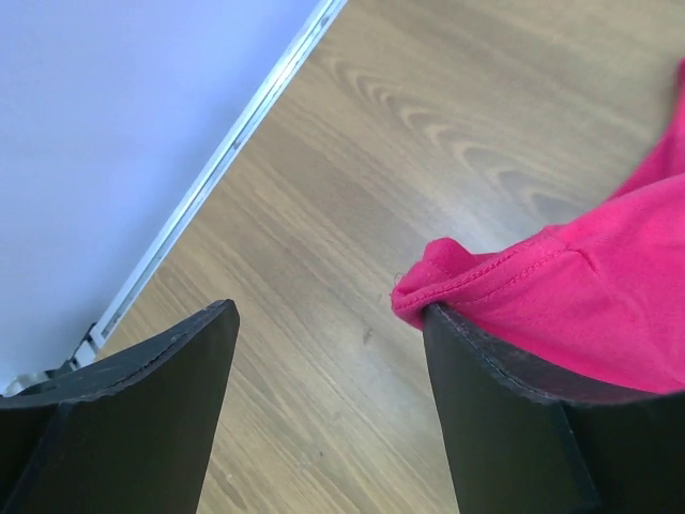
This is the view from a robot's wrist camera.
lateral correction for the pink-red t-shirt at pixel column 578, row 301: Right
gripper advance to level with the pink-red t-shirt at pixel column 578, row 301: 3 centimetres
